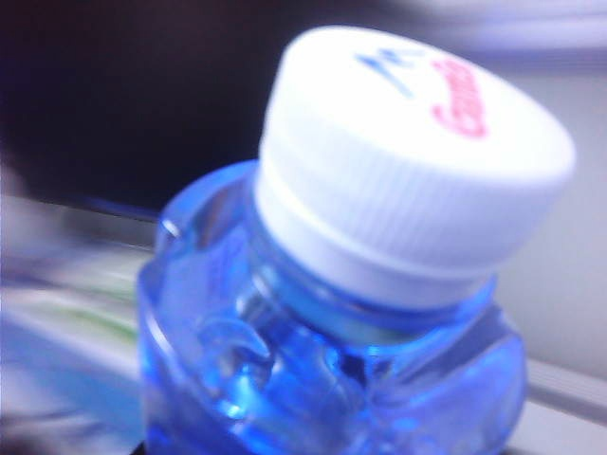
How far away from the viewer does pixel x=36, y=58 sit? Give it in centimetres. 44.2 cm
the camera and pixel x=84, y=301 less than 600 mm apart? yep
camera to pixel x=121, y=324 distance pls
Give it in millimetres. 405 mm
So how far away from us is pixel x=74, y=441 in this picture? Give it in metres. 0.410 m
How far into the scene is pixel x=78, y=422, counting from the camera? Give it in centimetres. 42.8 cm
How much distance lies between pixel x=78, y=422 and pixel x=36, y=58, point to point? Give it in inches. 14.6 in
